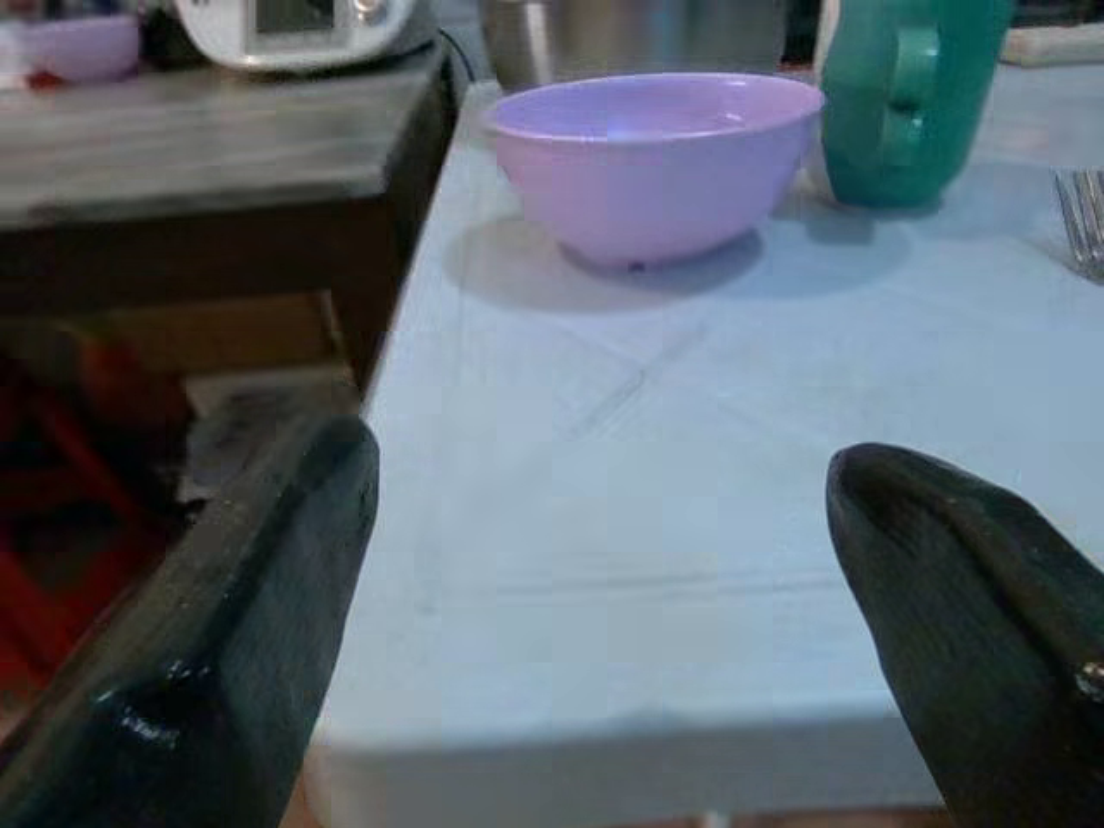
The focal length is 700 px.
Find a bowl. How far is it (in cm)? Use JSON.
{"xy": [649, 156], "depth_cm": 24.7}
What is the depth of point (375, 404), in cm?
23.6
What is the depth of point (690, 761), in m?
0.145
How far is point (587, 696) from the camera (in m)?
0.140
